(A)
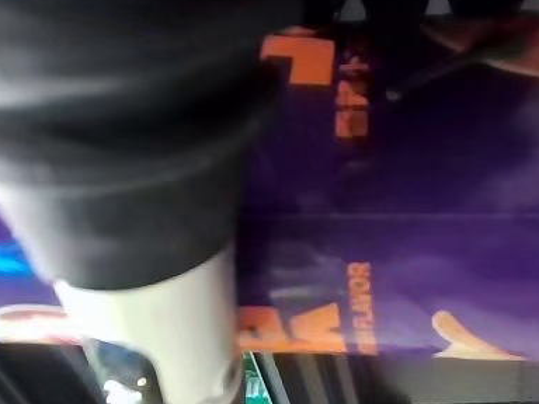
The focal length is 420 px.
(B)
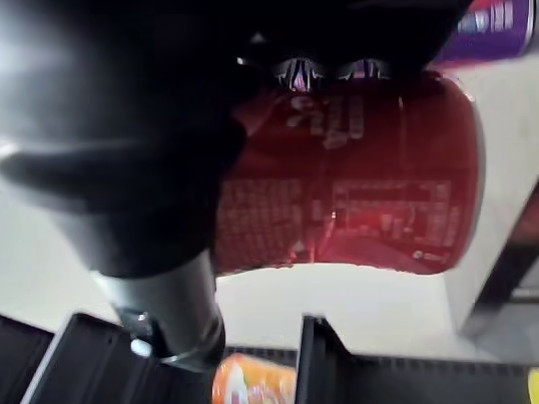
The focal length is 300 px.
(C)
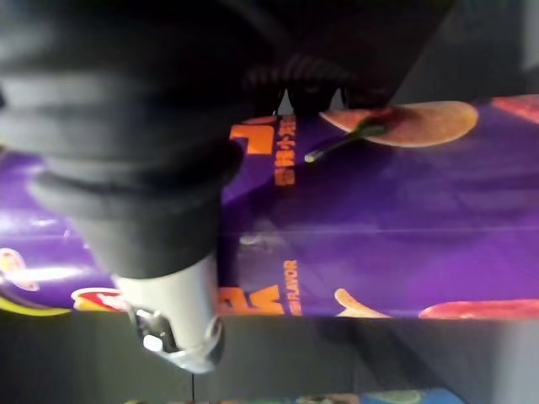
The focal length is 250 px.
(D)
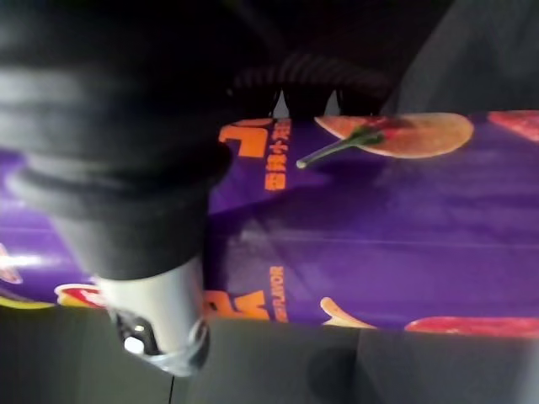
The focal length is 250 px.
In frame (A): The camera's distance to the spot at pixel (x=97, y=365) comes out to 76 mm.
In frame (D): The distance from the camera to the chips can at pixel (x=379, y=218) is 68 mm.
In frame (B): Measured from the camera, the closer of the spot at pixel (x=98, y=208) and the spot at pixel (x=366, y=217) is the spot at pixel (x=98, y=208).
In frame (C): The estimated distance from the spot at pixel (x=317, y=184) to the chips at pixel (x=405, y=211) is 25 mm.
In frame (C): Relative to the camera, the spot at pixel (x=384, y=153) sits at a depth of 76 mm.
